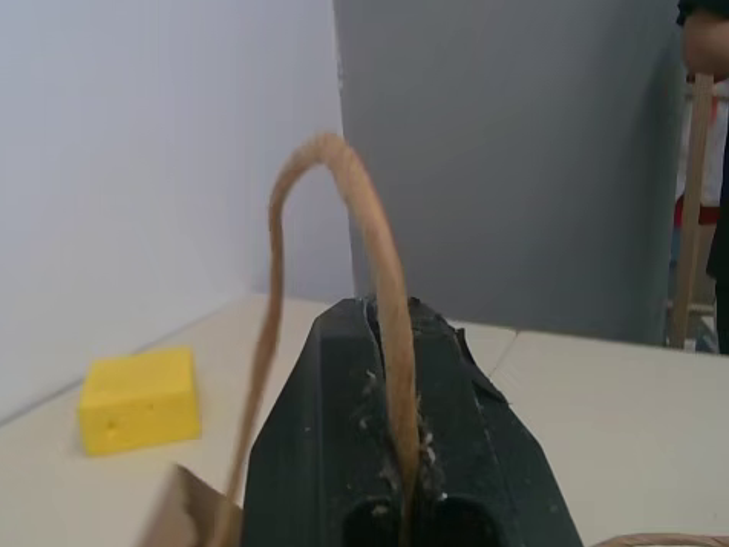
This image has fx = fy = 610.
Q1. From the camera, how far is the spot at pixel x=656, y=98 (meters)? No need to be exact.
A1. approximately 0.97 meters

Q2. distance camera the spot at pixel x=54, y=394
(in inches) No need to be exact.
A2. approximately 25 inches

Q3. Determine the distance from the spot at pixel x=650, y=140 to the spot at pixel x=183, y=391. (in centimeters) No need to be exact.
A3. approximately 83 centimeters

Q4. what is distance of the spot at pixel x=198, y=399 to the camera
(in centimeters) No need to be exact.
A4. approximately 60 centimeters

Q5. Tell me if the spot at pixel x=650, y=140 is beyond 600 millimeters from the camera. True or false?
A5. true

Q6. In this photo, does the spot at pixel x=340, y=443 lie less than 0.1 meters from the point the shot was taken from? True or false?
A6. true

